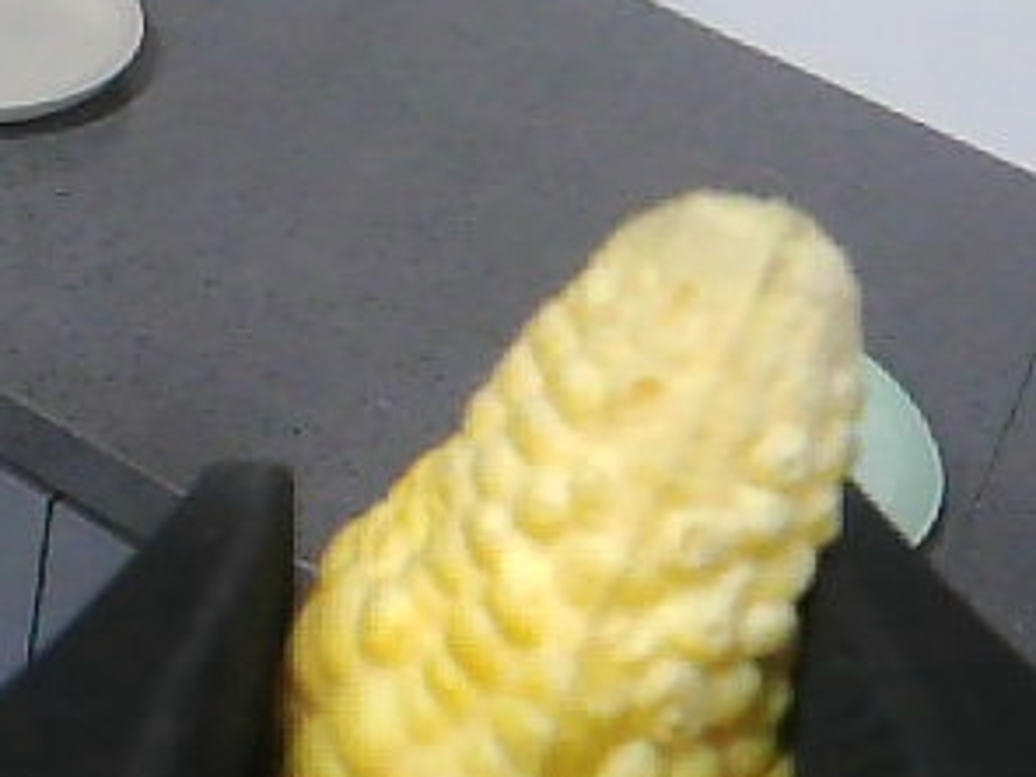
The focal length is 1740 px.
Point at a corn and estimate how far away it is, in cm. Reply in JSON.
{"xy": [544, 649], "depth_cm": 9.6}
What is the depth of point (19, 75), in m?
0.979
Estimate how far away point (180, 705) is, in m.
0.085
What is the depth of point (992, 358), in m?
0.994
